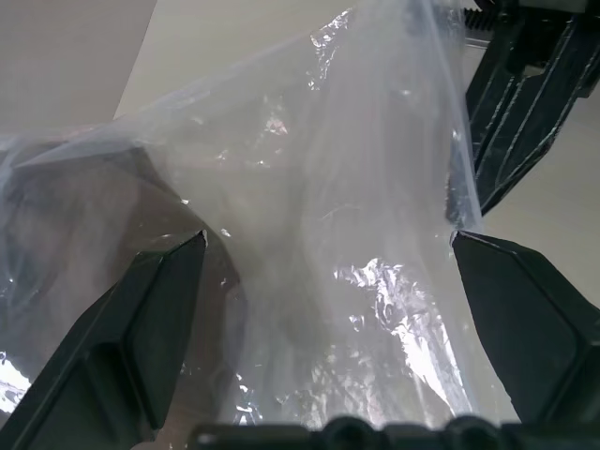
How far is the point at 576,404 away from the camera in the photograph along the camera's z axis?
62 millimetres

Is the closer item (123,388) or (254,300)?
(123,388)

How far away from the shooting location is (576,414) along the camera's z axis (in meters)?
0.063

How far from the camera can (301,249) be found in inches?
7.46

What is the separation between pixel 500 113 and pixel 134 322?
0.114 m

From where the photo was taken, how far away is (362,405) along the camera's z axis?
16.1 centimetres

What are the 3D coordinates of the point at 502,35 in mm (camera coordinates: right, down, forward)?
(62, -58, 111)

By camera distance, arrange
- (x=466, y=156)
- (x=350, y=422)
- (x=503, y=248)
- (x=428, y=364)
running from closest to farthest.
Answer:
(x=350, y=422) < (x=503, y=248) < (x=466, y=156) < (x=428, y=364)

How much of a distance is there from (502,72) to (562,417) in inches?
3.73

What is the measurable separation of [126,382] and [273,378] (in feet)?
0.384

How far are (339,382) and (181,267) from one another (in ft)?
0.366

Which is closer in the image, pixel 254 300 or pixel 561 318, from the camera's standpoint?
pixel 561 318

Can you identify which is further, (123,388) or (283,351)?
(283,351)

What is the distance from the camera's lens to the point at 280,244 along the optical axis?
192 millimetres

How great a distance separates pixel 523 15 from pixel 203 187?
0.524ft

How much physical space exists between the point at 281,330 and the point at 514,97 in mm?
134

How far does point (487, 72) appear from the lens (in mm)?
115

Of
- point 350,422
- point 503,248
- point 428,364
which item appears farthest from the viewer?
point 428,364

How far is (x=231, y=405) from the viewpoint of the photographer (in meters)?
0.168

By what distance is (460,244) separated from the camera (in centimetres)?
10.0

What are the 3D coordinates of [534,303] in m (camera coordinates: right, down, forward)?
(0.046, 0.015, 0.071)

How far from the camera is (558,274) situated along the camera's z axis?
2.91 inches

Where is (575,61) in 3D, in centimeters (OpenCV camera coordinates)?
(7.7, -4.6, 10.1)
